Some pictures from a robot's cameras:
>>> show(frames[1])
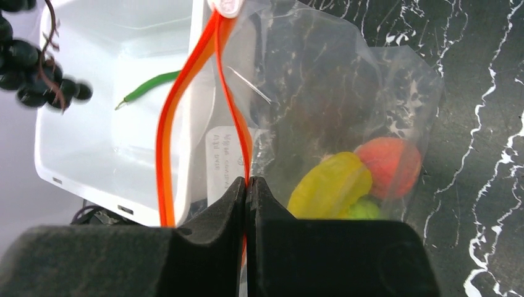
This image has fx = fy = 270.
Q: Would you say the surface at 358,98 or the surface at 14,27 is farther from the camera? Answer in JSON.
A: {"estimate": "surface at 14,27"}
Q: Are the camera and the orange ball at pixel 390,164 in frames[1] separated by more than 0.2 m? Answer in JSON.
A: {"estimate": true}
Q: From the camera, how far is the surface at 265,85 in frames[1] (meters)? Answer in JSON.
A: {"estimate_m": 0.368}
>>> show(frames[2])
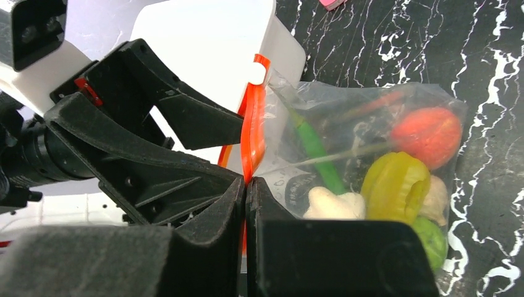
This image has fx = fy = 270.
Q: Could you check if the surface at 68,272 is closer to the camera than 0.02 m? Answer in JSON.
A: {"estimate": false}
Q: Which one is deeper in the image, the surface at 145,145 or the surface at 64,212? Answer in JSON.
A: {"estimate": "surface at 64,212"}
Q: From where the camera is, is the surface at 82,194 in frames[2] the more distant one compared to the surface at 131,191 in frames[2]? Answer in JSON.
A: {"estimate": true}
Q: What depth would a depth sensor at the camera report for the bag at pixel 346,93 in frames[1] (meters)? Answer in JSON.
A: {"estimate_m": 0.338}
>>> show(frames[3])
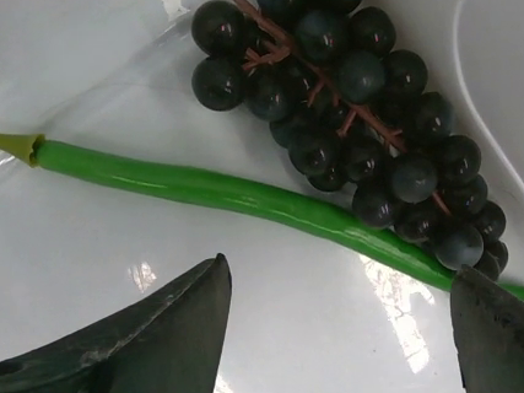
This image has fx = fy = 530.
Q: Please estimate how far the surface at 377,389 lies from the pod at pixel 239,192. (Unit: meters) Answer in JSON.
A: {"estimate_m": 0.109}
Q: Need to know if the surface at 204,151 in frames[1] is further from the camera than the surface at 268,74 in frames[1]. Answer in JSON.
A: {"estimate": false}
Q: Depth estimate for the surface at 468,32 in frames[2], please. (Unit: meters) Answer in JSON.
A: {"estimate_m": 0.321}
